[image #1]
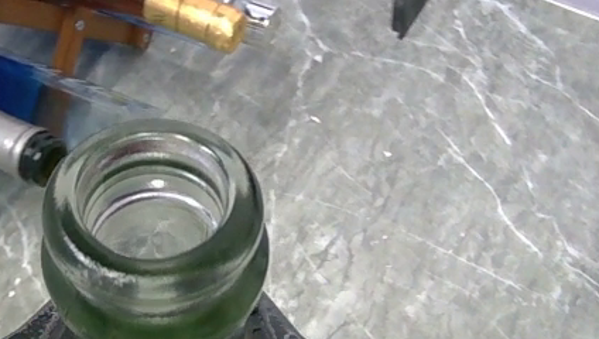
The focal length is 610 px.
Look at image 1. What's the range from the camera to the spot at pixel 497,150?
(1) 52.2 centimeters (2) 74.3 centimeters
1
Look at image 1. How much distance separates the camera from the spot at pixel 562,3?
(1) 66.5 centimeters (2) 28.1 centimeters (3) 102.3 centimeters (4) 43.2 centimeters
1
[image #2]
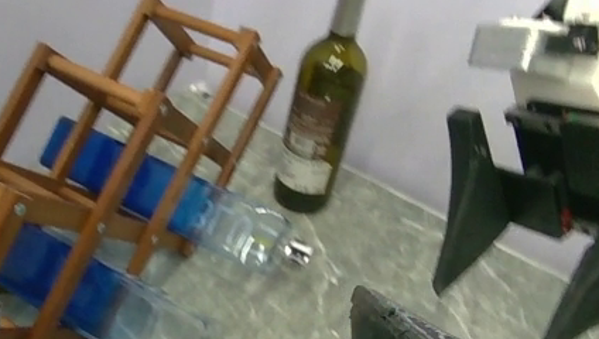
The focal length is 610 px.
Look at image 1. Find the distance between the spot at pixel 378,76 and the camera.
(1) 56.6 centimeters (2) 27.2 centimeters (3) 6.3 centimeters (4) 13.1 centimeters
1
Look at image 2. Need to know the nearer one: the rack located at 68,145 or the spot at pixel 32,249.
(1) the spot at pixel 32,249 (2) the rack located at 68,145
1
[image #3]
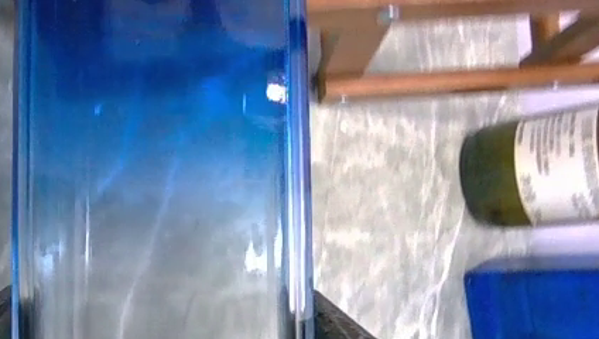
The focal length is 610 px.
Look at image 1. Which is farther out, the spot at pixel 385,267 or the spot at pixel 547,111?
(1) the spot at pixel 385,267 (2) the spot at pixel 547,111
2
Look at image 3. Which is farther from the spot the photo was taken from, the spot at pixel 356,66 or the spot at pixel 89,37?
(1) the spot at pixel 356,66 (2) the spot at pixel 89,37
1
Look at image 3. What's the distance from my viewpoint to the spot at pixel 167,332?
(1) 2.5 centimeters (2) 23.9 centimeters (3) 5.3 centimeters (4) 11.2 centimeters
4
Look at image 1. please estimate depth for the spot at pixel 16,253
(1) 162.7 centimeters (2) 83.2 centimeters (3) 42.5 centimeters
3
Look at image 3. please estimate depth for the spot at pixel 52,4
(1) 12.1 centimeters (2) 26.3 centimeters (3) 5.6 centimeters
1
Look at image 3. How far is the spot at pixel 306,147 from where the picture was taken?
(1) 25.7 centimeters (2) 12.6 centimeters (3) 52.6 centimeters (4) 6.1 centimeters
2
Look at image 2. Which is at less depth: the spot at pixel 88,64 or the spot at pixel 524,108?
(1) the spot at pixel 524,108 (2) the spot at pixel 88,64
1
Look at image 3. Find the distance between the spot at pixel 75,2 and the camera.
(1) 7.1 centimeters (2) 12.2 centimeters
2
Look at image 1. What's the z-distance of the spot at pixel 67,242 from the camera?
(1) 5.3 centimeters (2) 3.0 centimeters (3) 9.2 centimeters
3
